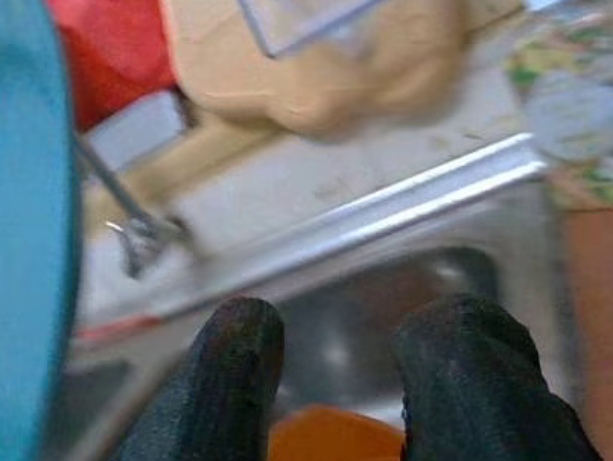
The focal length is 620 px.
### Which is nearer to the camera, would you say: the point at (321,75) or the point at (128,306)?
the point at (321,75)

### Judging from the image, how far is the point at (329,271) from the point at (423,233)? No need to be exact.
9 centimeters

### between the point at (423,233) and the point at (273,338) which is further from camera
the point at (423,233)

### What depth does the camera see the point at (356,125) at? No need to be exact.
55 centimeters

